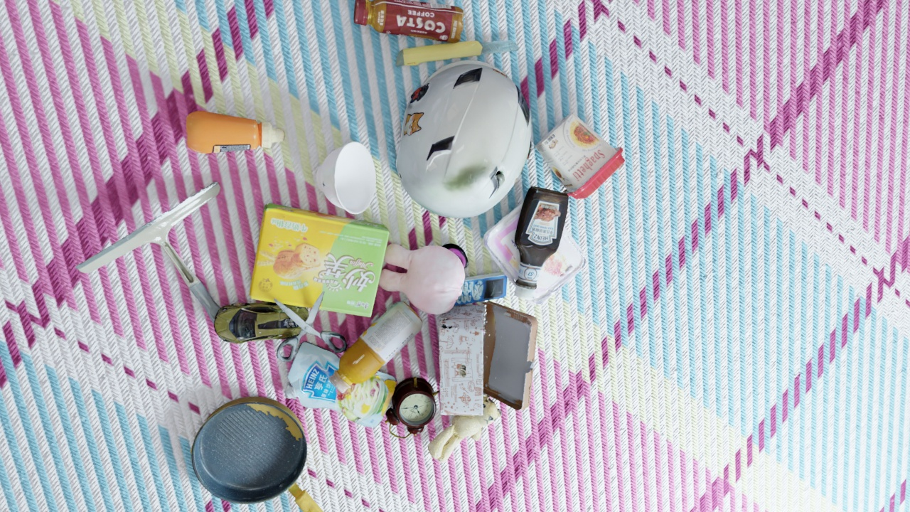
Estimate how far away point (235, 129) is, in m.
1.012
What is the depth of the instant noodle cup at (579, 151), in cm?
115.3
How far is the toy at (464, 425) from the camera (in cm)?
124.0
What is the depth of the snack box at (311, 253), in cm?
111.0
